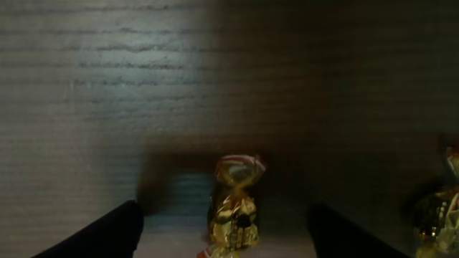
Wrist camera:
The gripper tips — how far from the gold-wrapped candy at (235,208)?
1.6 centimeters in a straight line.

